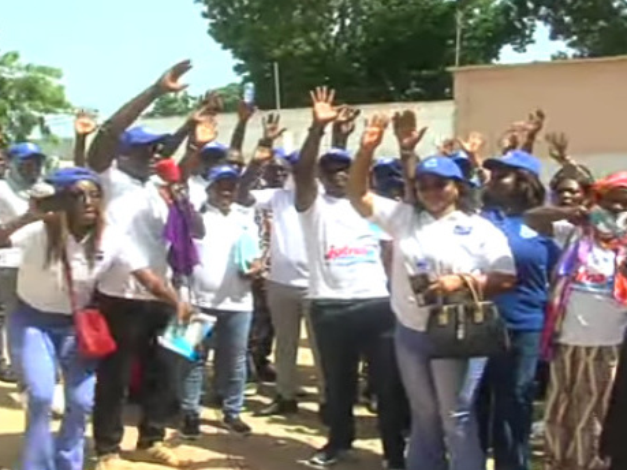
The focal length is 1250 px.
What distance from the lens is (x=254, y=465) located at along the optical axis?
735cm

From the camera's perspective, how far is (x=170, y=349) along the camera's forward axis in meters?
6.79

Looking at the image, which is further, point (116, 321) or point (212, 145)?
point (212, 145)

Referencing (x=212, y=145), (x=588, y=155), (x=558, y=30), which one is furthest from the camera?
(x=558, y=30)

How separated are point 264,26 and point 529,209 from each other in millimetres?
36456

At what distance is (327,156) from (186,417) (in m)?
1.81

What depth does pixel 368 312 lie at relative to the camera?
7170 mm

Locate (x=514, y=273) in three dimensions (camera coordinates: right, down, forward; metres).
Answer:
(0.95, 0.18, 5.96)

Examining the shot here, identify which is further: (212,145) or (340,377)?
(212,145)

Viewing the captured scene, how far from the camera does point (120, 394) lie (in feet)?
22.1

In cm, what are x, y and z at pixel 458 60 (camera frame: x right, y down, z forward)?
(458, -551, 3964)

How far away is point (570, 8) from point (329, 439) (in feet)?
114

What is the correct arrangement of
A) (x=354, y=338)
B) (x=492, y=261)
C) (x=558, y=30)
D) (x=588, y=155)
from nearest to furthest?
(x=492, y=261) < (x=354, y=338) < (x=588, y=155) < (x=558, y=30)

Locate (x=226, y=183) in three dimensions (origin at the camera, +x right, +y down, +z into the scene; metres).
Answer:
(-0.55, -0.32, 7.89)

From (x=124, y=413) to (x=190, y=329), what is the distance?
62.9 inches

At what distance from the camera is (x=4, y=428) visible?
25.7 ft

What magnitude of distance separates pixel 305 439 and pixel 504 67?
39.0 feet

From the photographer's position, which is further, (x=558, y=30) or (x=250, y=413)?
(x=558, y=30)

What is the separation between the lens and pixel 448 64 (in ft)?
138

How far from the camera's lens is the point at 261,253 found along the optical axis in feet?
27.6

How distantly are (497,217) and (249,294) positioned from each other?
2190 millimetres

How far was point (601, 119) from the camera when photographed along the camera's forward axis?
18429mm

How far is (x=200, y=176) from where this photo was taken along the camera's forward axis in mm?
8497
